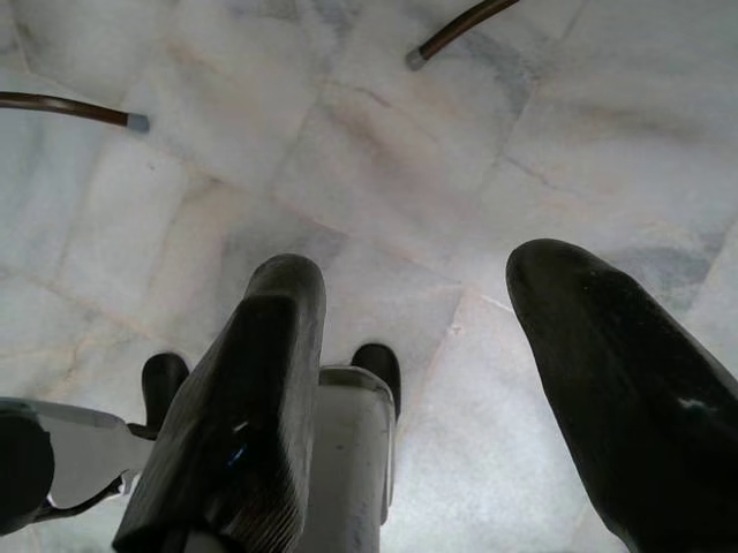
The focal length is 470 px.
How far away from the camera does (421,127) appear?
673 mm

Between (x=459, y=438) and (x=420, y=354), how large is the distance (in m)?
0.125

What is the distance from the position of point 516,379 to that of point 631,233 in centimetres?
26.0

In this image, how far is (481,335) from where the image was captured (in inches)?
25.07

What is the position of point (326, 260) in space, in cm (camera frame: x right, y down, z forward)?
(-6.3, -1.5, 66.4)

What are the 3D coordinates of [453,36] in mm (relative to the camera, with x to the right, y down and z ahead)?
(111, -317, 619)

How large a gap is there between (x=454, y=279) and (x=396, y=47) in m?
0.356

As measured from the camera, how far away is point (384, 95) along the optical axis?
681mm

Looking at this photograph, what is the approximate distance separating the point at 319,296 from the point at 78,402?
73.9 centimetres

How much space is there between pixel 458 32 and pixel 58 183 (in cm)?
63.8

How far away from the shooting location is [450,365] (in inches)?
25.05

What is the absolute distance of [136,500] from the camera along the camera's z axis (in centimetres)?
6.5

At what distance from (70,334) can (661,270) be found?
0.857m

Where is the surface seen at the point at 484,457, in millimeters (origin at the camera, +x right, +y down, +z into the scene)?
(154, 253, 624)

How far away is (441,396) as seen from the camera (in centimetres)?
63.4

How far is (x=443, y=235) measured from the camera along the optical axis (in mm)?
655

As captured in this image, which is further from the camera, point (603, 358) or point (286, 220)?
point (286, 220)

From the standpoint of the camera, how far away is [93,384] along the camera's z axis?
0.675m

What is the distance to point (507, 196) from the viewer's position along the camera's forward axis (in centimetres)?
65.5

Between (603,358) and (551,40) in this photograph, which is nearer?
(603,358)

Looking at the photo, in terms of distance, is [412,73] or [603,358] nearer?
[603,358]
